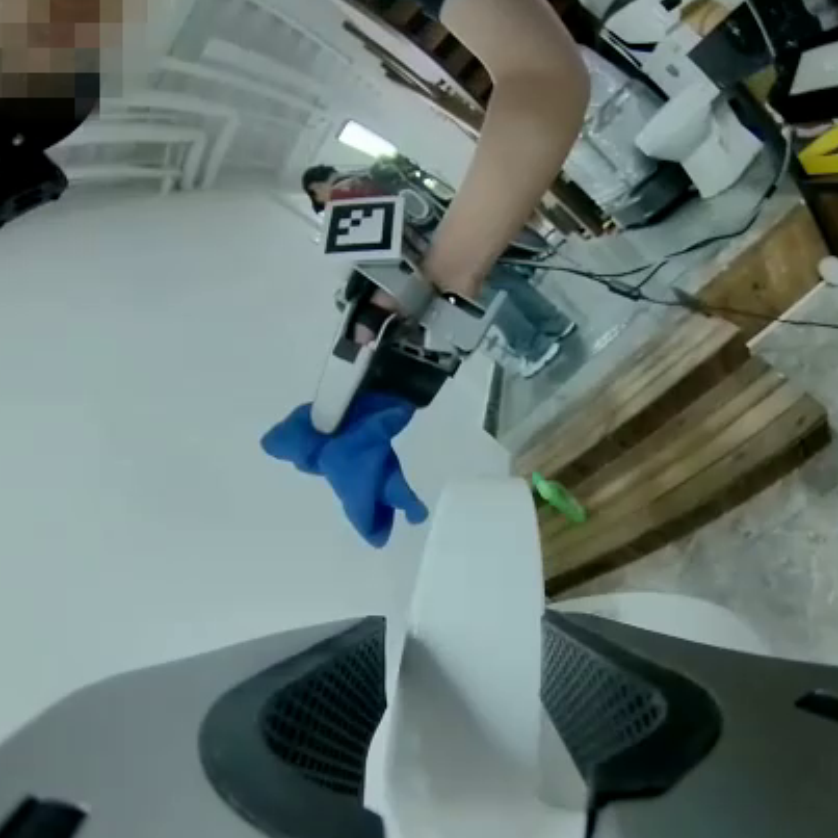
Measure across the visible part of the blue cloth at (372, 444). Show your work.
True size ≈ 9.6 cm
Edge pixels: (333, 489), (410, 404)
Size in pixels = √((410 - 333)² + (489 - 404)²) = 115 px
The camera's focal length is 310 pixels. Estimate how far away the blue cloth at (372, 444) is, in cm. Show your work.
Distance from the camera = focal length × true size / size in pixels = 310 × 9.6 / 115 = 25.9 cm
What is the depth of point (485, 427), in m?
1.53
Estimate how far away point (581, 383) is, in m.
1.29
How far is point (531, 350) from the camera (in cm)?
156.5
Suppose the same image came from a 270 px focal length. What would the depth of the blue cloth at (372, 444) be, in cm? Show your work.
Distance from the camera = focal length × true size / size in pixels = 270 × 9.6 / 115 = 22.5 cm
